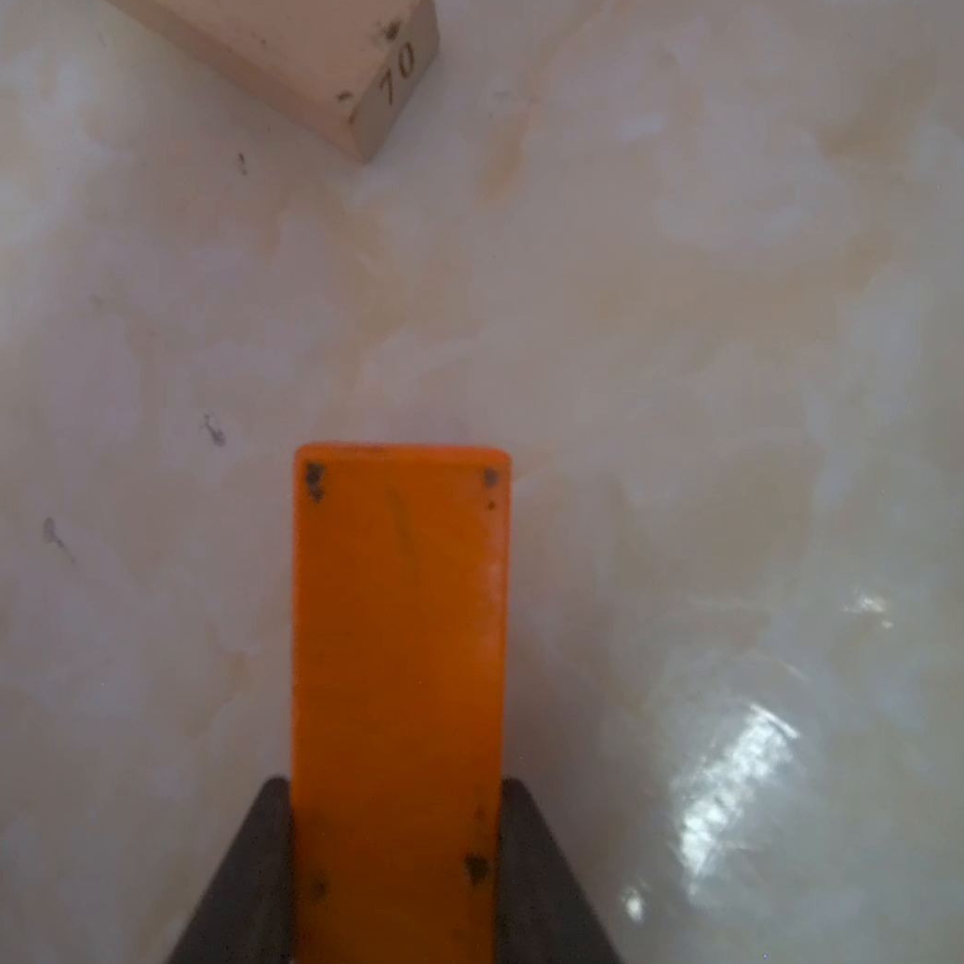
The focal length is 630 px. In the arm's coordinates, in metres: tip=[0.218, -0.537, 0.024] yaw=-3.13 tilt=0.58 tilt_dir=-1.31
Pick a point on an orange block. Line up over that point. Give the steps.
Orange block: pixel (398, 509)
Spot straight below the gripper: (395, 810)
Offset right in the image ≈ 0.002 m
Offset up in the image ≈ 0.042 m
Image right, in the arm's axes = (cos(yaw), sin(yaw)) = (cos(-3.13), sin(-3.13)) = (-1.000, -0.012)
Image up, in the arm's axes = (-sin(yaw), cos(yaw)) = (0.012, -1.000)
Move = offset right × image right + offset up × image up = 0.002 × (-1.000, -0.012) + 0.042 × (0.012, -1.000) = (-0.001, -0.042) m
New position = tip + move = (0.218, -0.537) + (-0.001, -0.042) = (0.217, -0.579) m
Distance to move = √((-0.001)² + (-0.042)²) = 0.042 m
Lined up before moving (within 0.02 m)? 0.042 ≥ 0.02, so no
